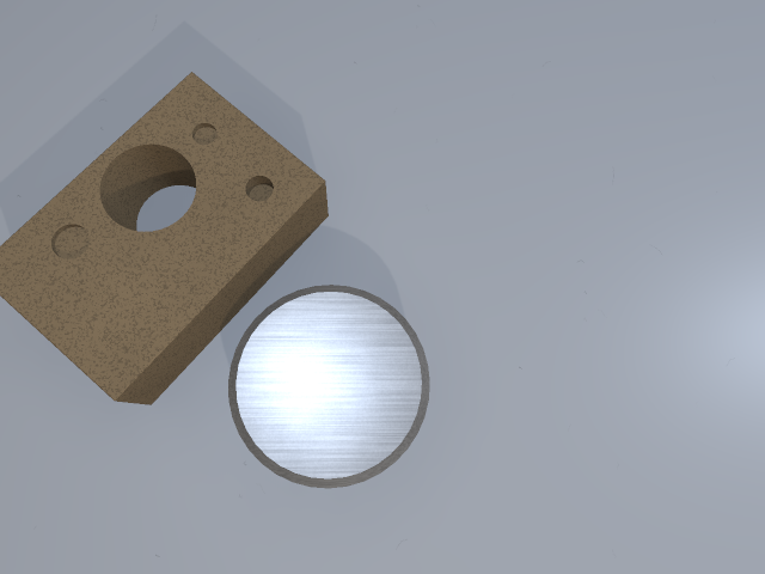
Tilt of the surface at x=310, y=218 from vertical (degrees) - 0 degrees
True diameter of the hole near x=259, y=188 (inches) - 0.5 inches
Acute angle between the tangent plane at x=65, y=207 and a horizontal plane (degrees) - 0 degrees
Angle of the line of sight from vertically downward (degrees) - 14 degrees
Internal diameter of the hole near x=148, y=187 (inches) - 1.6 inches
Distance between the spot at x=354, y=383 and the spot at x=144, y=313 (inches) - 3.5 inches
